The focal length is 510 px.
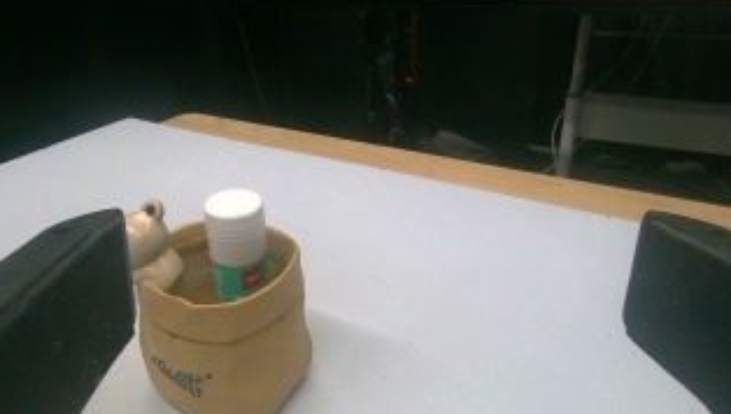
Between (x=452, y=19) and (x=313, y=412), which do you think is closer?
(x=313, y=412)

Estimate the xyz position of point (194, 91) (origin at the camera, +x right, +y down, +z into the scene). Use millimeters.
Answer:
(-514, -345, 1465)

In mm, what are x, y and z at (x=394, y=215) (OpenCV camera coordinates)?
(22, 6, 416)

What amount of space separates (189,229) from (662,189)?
193.9 cm

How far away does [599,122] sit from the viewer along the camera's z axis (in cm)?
166.8

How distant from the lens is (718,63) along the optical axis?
67.32 inches

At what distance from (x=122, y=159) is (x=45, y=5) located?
76.5 centimetres

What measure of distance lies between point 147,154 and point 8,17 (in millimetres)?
736

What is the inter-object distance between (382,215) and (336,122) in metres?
1.307

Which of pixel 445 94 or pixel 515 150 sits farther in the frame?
pixel 445 94

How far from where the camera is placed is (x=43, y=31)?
1.043 meters

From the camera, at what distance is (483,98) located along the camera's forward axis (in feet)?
6.415

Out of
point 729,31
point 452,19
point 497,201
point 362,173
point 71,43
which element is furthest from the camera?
point 452,19

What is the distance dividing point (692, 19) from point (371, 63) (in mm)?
1055

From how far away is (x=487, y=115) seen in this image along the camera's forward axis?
1.966 meters

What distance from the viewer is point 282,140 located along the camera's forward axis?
0.620 m

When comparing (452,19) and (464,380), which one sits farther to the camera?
(452,19)

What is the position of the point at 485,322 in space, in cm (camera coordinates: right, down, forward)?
(6.9, 6.7, 30.3)

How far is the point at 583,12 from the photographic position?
1039 mm

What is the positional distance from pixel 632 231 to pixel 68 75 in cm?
119.7

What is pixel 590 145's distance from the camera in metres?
2.082

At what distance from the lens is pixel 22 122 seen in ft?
3.406

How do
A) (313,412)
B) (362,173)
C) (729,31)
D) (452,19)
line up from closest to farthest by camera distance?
(313,412)
(362,173)
(729,31)
(452,19)
